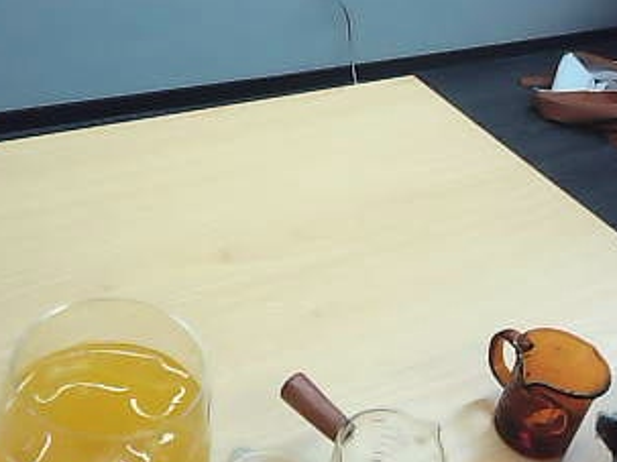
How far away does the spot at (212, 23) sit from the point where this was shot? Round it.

231 cm.

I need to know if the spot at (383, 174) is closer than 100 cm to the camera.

Yes.

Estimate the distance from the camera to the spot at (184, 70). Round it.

236 cm.

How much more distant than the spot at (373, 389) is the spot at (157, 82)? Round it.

173 cm.

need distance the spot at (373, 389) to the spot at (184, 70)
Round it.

186 cm.

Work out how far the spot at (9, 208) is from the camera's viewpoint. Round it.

68 cm.

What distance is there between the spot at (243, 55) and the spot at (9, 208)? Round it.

182 cm.

